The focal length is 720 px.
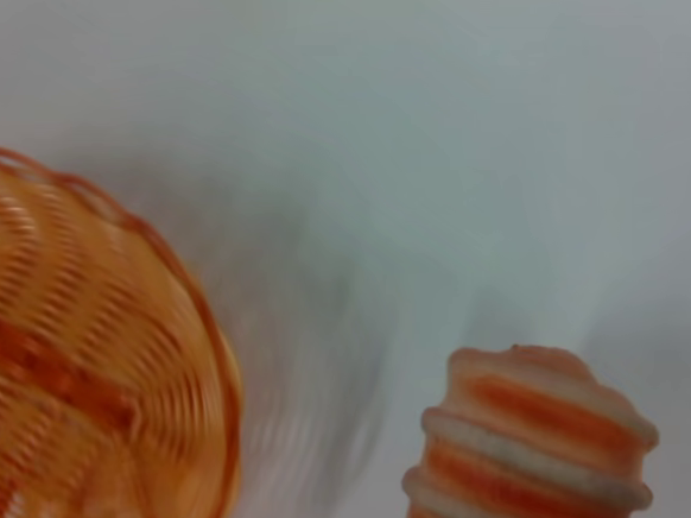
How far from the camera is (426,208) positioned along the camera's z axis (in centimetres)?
26.9

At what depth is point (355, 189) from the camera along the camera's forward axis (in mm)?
276

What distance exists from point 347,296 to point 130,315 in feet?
0.282

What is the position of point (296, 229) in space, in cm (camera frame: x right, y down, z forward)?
(-1.9, -1.1, 27.7)

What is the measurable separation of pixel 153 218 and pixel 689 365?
8.04 inches

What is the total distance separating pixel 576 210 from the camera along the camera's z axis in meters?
0.258

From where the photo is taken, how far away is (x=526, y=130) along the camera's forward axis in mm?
267

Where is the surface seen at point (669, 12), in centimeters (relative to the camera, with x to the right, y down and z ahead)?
(11.8, -9.0, 26.4)

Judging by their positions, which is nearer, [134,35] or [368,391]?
[368,391]

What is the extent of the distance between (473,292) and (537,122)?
6.7cm

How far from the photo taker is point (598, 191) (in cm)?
25.8

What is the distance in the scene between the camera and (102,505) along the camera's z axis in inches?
10.67

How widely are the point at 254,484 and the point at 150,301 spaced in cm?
8.0

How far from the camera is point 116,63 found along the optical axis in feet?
1.001

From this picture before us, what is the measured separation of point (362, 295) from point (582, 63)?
0.387ft

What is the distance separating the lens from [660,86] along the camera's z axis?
10.23 inches

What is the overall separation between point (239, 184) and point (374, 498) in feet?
0.423

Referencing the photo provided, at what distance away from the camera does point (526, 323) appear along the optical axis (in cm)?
25.5

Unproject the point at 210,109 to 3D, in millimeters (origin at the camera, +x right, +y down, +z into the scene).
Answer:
(-55, -61, 293)
